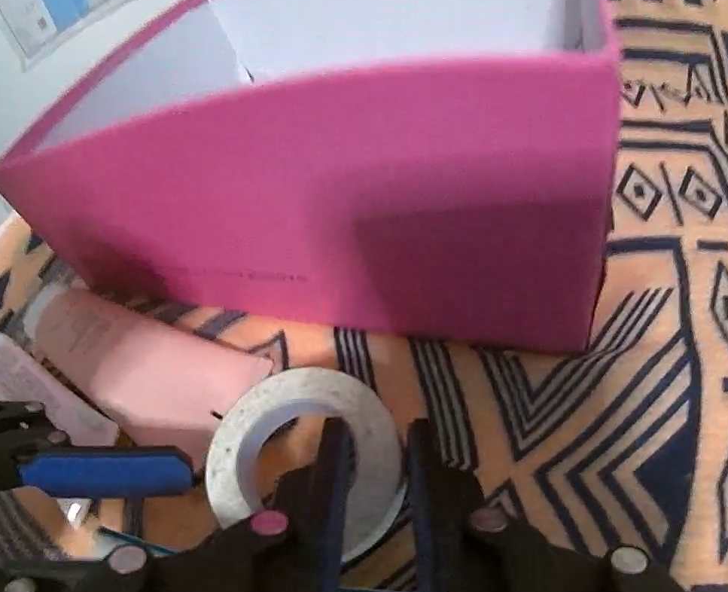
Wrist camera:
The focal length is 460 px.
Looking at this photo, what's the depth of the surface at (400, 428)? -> 149 mm
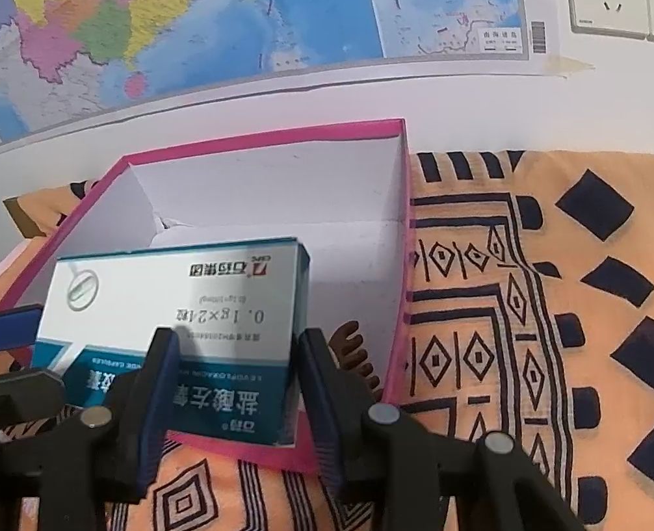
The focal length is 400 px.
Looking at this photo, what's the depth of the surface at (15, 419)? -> 93 mm
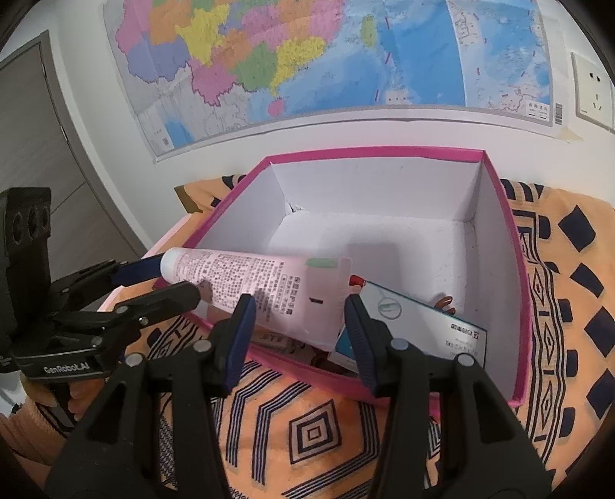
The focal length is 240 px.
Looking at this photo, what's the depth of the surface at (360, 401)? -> 163 mm
